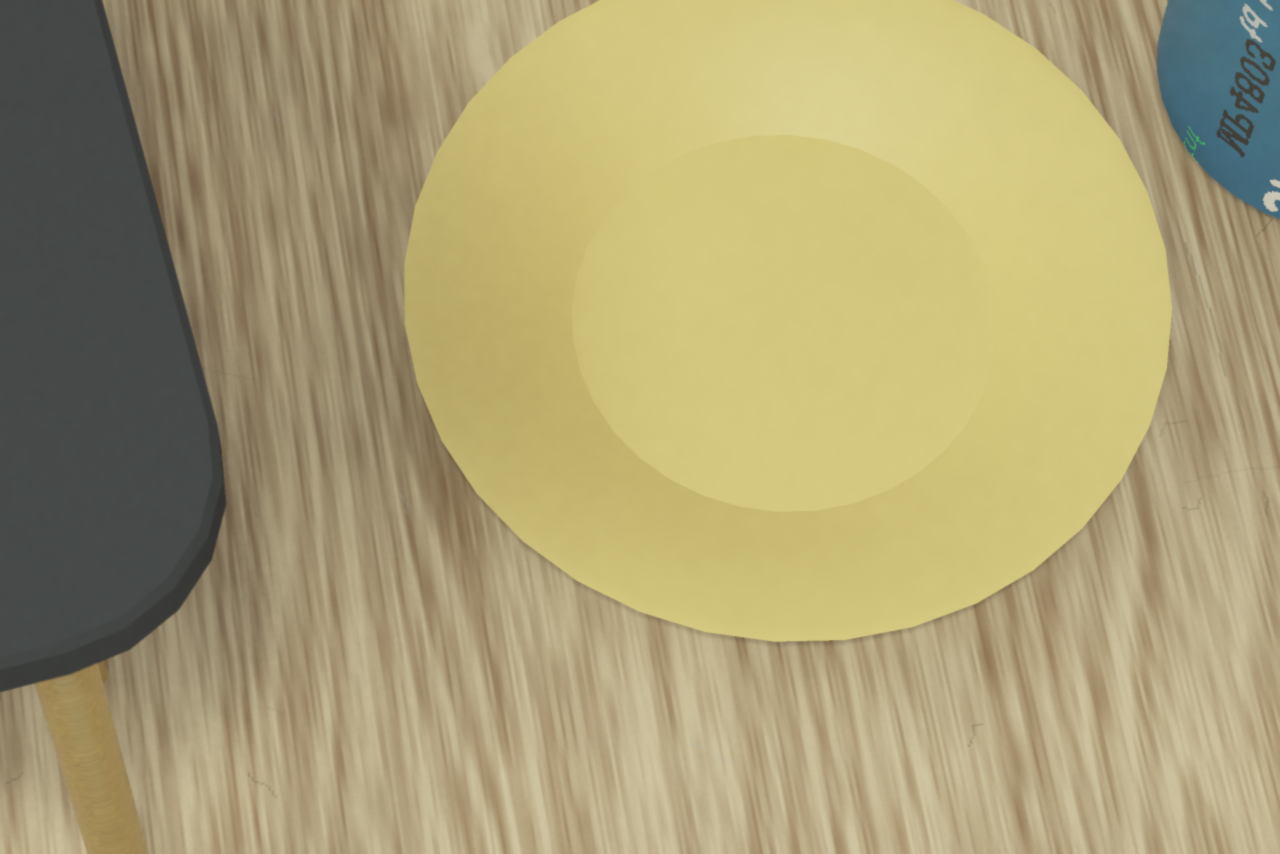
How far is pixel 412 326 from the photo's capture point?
2.502 feet

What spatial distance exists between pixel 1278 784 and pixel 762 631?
106 millimetres

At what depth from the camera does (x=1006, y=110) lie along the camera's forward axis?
0.793 metres

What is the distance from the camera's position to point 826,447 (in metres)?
0.769

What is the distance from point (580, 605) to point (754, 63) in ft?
0.411

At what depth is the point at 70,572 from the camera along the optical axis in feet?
1.346

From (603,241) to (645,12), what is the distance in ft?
0.165

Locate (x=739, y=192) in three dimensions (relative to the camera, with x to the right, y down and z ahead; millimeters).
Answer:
(21, -49, 794)

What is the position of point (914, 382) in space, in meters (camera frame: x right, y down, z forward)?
(0.056, -0.009, 0.776)

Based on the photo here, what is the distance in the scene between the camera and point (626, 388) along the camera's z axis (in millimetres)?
774

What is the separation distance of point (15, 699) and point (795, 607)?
0.154 meters

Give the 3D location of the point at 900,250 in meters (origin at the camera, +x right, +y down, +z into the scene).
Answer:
(0.054, -0.037, 0.789)

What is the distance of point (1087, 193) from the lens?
78.4cm

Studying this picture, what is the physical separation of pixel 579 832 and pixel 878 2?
0.190 metres

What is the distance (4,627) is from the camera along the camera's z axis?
1.337 ft

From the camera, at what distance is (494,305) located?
0.772 meters

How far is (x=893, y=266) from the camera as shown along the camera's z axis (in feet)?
2.583

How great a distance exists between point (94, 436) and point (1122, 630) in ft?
1.234

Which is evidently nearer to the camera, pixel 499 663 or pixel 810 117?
pixel 499 663
